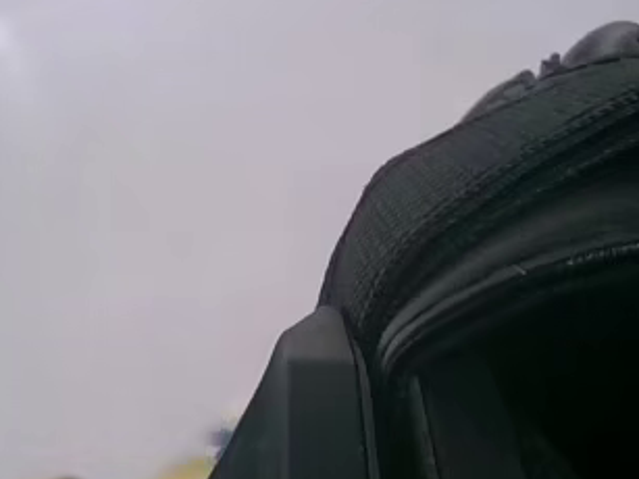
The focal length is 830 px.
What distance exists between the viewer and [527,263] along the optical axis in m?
0.08

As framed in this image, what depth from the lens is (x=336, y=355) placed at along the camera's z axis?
0.08m

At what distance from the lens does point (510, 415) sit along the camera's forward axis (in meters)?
0.07

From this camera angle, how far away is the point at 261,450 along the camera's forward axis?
0.229 ft

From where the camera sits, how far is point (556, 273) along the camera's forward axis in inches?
2.96

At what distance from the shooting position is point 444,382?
0.240 ft

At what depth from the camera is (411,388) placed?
7.3 centimetres

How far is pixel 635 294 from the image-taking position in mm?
78

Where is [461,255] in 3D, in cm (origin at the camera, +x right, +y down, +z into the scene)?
(1.4, 0.2, 8.0)

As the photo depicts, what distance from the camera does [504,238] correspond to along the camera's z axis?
79 millimetres
